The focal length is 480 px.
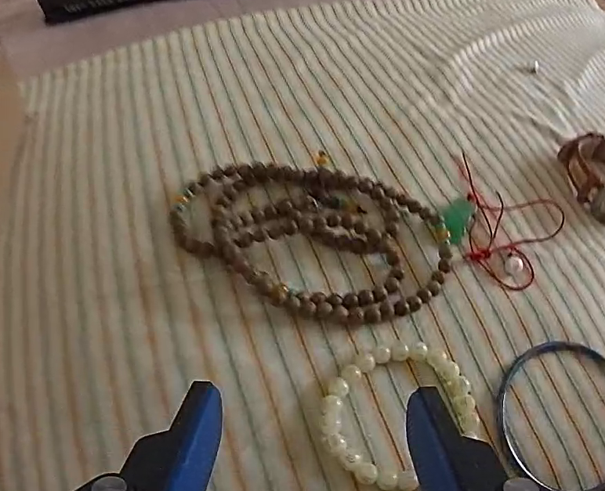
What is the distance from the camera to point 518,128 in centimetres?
27.4

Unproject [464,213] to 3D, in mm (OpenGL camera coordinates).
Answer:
(79, 16, -227)

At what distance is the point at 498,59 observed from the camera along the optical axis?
1.072ft

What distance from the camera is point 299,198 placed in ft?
0.750

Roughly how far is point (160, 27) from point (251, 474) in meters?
0.330

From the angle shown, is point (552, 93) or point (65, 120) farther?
point (552, 93)

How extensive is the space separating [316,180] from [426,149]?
0.070 metres

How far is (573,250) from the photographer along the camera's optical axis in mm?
222

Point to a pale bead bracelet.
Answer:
[390,419]

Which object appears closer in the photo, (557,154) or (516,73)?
(557,154)

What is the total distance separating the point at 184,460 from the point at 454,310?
144 millimetres

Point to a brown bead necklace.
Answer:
(308, 243)

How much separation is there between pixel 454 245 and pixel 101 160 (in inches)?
7.37

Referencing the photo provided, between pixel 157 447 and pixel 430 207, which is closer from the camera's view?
pixel 157 447

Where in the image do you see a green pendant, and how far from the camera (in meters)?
[465,223], 0.224 meters

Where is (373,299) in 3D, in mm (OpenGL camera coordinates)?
(29, -22, -195)

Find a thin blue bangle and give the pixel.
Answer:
[568, 419]

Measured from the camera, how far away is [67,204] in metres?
0.224

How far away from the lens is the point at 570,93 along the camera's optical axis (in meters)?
0.306

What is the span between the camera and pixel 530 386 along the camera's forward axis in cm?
17.7

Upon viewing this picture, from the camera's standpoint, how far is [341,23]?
344 mm
